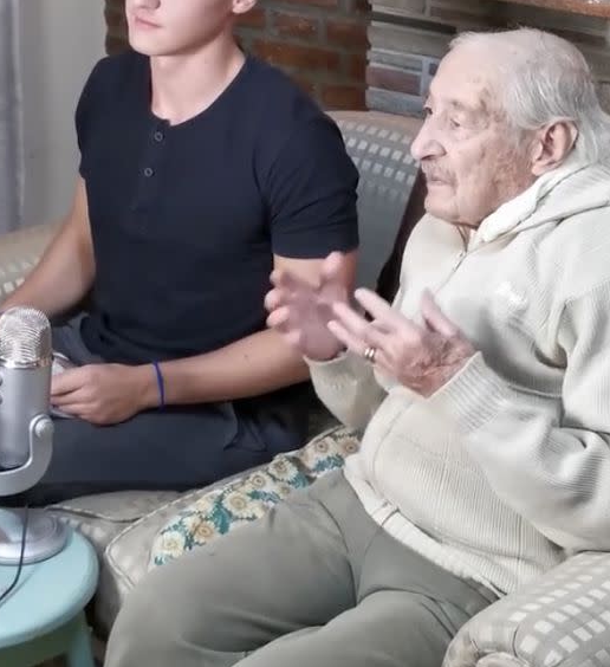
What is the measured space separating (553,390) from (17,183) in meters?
1.93

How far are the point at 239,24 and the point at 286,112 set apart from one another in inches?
70.4

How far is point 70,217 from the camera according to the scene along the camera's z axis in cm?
208

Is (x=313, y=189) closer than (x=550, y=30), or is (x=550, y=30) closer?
(x=313, y=189)

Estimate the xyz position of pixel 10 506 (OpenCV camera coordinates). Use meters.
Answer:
(-0.35, 0.21, 1.61)

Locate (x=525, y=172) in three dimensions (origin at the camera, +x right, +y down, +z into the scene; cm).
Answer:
(24, -18, 151)

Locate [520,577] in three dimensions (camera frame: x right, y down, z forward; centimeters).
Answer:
(23, 26, 147)

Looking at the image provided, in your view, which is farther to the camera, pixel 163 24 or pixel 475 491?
pixel 163 24

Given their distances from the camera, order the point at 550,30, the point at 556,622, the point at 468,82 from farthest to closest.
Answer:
the point at 550,30
the point at 468,82
the point at 556,622

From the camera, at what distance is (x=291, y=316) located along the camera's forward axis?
5.11ft

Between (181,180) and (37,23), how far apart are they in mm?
1789

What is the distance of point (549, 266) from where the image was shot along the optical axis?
1.45m

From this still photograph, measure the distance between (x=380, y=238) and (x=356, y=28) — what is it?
4.49ft

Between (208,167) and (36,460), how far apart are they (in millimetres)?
483

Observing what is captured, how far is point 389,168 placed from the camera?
210 cm

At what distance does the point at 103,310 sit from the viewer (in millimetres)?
1999

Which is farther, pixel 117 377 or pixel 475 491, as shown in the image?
pixel 117 377

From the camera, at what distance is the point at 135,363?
1.92 meters

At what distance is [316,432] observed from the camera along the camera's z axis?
203cm

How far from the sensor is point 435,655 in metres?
1.43

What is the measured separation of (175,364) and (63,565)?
34cm

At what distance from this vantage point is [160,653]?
145 cm

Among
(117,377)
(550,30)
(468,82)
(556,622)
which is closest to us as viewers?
(556,622)
